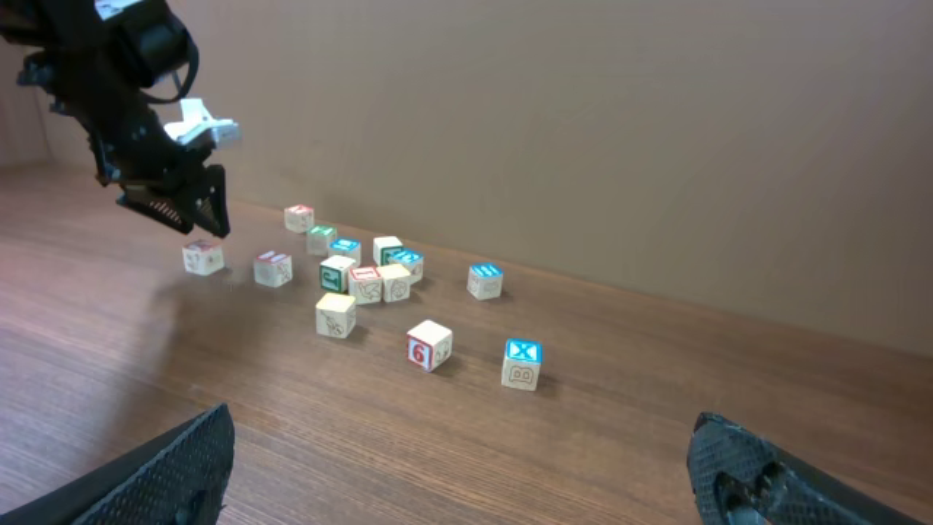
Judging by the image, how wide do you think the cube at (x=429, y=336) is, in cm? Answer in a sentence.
To fit around the cube at (x=429, y=336), the fingers should spread 3.7cm.
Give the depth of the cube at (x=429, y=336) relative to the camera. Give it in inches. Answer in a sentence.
In this image, the depth of the cube at (x=429, y=336) is roughly 16.3in.
